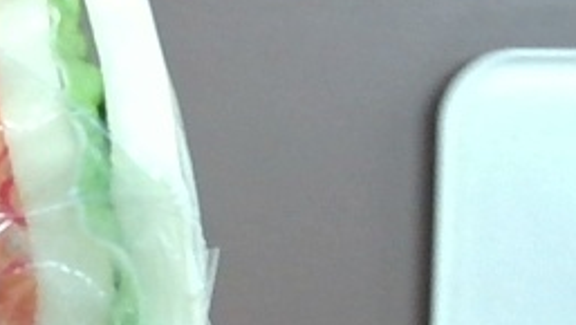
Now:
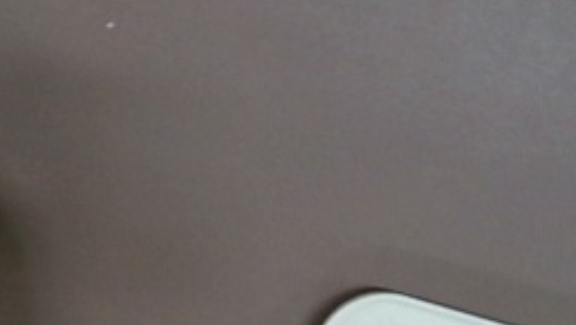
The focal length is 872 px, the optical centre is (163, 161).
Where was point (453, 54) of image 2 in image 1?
out of view
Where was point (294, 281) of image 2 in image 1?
[398, 73]
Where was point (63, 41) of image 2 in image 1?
out of view
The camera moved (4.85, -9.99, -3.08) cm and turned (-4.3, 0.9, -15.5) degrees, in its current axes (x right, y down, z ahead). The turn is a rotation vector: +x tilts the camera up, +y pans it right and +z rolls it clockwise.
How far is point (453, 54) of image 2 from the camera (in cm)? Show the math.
In image 1: out of view, so can't triangulate
Depth by eye: about 40.9 cm
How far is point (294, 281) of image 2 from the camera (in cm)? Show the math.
In image 1: (398, 73)
Lens distortion: small
Without the rotation = (398, 73) rotated by (4.3, -0.9, 15.5) degrees = (409, 72)
Shift in y = 72 - 281 = -209 px
Pixels from centre = 72 - 161 = -89 px
Depth = (focal length * move down - pixels from centre * move ahead) / shift = (872 * (-9.99) - (-89) * (-3.08)) / (-209) = (-8711.28 - 274.12) / (-209) = -8985.4 / (-209) = 43.0 cm
